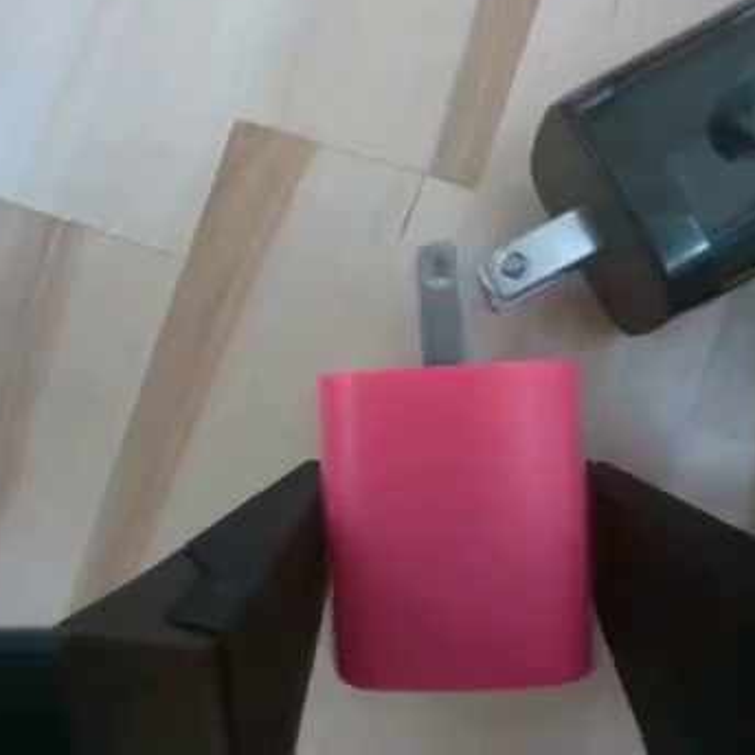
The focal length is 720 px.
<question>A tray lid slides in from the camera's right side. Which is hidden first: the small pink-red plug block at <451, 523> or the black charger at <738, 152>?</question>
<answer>The black charger.</answer>
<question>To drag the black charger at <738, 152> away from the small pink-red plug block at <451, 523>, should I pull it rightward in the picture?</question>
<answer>Yes.</answer>
